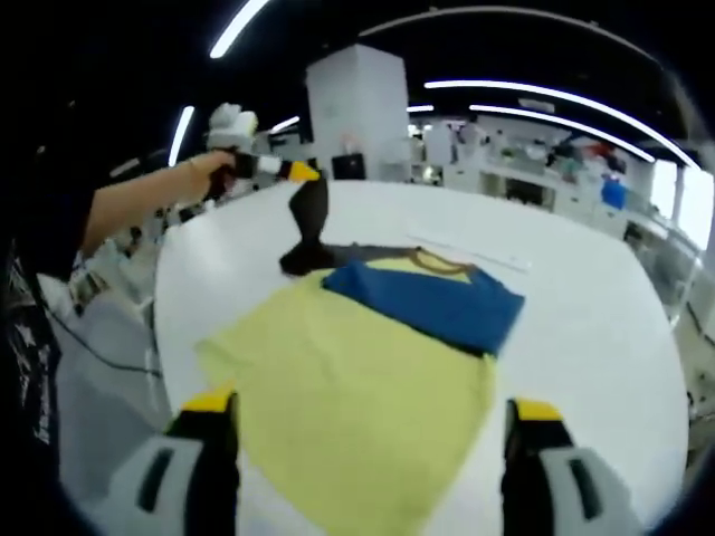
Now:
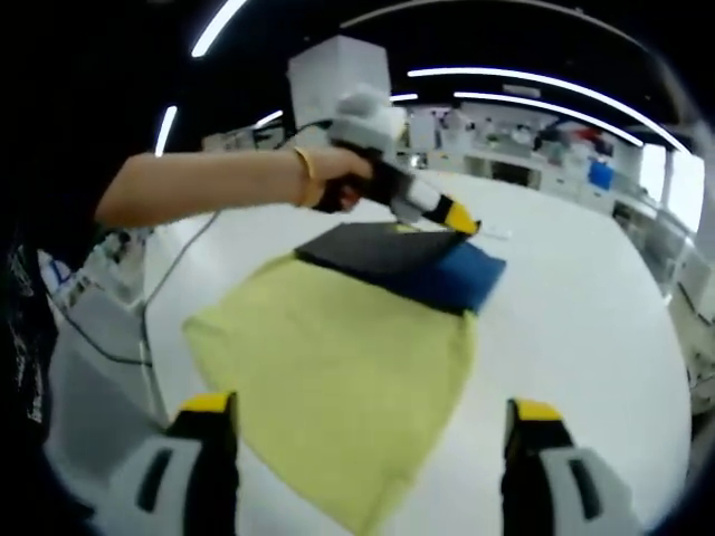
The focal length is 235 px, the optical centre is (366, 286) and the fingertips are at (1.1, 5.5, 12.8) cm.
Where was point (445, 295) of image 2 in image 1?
[464, 333]
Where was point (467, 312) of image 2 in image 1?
[487, 355]
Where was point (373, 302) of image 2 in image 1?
[394, 337]
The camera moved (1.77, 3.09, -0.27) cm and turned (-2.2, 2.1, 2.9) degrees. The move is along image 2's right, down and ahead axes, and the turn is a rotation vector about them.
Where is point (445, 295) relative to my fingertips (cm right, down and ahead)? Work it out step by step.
Same point in image 1: (464, 333)
Lens distortion: too large to triangulate
Depth by eye ≈ 27.3 cm
Right of the camera ≈ 9.5 cm
Down from the camera ≈ 1.1 cm
Offset = (right, down, depth) − fingertips = (9.5, 1.1, 27.3) − (1.1, 5.5, 12.8) = (8.4, -4.4, 14.5) cm
Between the fingers? no
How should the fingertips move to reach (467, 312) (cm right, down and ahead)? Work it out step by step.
Same point in image 1: (487, 355)
Lens distortion: too large to triangulate
Depth by eye ≈ 24.4 cm
Right of the camera ≈ 11.3 cm
Down from the camera ≈ 2.8 cm
Offset = (right, down, depth) − fingertips = (11.3, 2.8, 24.4) − (1.1, 5.5, 12.8) = (10.2, -2.7, 11.6) cm
Between the fingers? no
